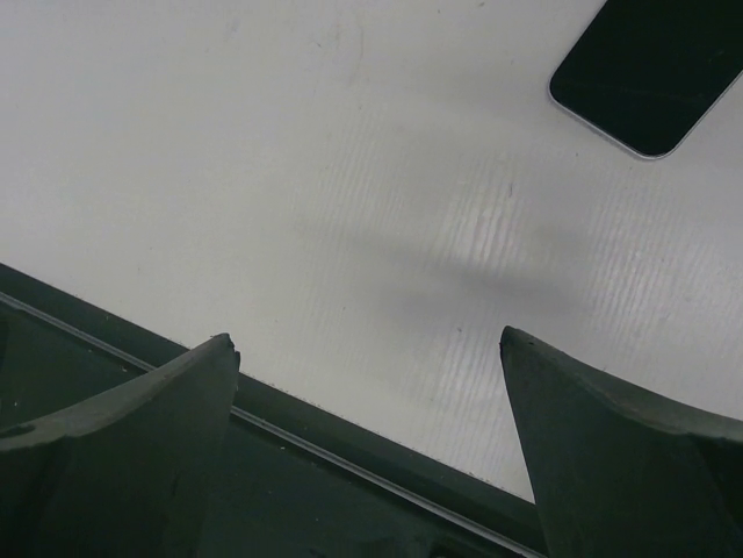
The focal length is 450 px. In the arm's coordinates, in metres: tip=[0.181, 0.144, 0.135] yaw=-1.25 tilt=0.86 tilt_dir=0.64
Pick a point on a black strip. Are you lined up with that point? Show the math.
Black strip: at (468, 496)
Spot straight below the gripper: (445, 299)
Error right in the picture ≈ 0.014 m
Error up in the picture ≈ -0.119 m
Picture right, in the arm's axes = (cos(yaw), sin(yaw)) = (cos(-1.25), sin(-1.25)) = (0.315, -0.949)
Picture up, in the arm's axes = (-sin(yaw), cos(yaw)) = (0.949, 0.315)
Move = error right × picture right + error up × picture up = 0.014 × (0.315, -0.949) + (-0.119) × (0.949, 0.315) = (-0.109, -0.051) m
Target = tip + move = (0.181, 0.144) + (-0.109, -0.051) = (0.072, 0.093) m
Distance to move = √((-0.109)² + (-0.051)²) = 0.120 m
Lined up (within 0.02 m)? 0.120 ≥ 0.02, so no
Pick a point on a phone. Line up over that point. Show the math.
Phone: at (651, 64)
Spot straight below the gripper: (445, 299)
Error right in the picture ≈ 0.100 m
Error up in the picture ≈ 0.117 m
Picture right, in the arm's axes = (cos(yaw), sin(yaw)) = (cos(-1.25), sin(-1.25)) = (0.315, -0.949)
Picture up, in the arm's axes = (-sin(yaw), cos(yaw)) = (0.949, 0.315)
Move = error right × picture right + error up × picture up = 0.100 × (0.315, -0.949) + 0.117 × (0.949, 0.315) = (0.143, -0.058) m
Target = tip + move = (0.181, 0.144) + (0.143, -0.058) = (0.324, 0.086) m
Distance to move = √(0.143² + (-0.058)²) = 0.154 m
Lined up before moving (within 0.02 m)? 0.154 ≥ 0.02, so no
